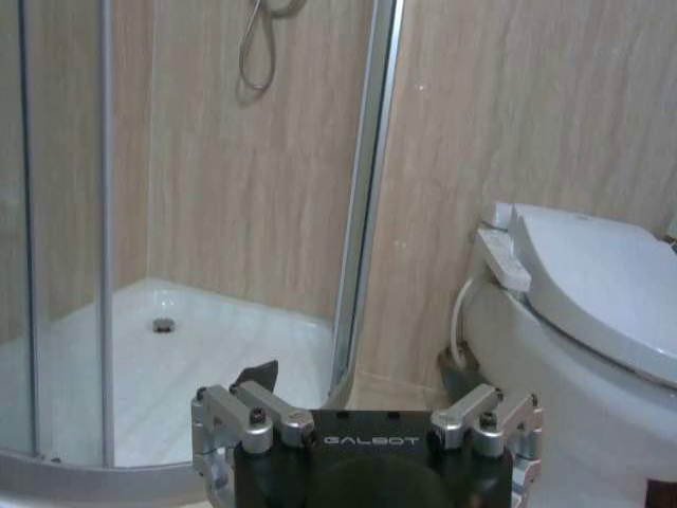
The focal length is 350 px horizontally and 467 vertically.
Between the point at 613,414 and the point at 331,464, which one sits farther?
the point at 613,414

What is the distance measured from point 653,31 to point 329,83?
1086 mm

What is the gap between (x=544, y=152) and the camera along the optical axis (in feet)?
4.00

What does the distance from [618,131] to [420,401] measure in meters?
0.99

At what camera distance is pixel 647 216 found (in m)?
1.23

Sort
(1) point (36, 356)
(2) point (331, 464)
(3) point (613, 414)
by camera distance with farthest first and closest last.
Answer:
(3) point (613, 414)
(1) point (36, 356)
(2) point (331, 464)

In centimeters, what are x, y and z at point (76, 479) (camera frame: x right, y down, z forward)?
(-44.8, 28.1, 56.9)

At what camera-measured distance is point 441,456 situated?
0.454 ft

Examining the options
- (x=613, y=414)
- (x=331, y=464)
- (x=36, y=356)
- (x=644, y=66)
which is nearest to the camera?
(x=331, y=464)

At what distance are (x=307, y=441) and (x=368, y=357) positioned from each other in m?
1.24

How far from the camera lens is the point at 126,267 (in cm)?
125.2

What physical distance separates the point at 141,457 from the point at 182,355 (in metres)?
0.36

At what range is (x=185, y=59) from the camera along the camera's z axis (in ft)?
4.11

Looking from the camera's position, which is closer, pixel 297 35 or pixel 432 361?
pixel 297 35

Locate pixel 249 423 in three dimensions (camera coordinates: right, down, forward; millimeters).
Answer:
(-40, 52, 143)

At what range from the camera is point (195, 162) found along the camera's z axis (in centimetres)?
129.5

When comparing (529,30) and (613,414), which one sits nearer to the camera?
(613,414)

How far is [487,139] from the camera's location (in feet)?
4.02

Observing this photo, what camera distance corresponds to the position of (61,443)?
0.59 m

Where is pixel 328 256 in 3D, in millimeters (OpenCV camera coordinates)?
(-63, 2, 1306)

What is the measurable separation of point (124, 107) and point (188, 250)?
0.42m

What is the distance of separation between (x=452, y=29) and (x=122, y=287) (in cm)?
135.2

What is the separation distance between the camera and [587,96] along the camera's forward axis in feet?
3.91
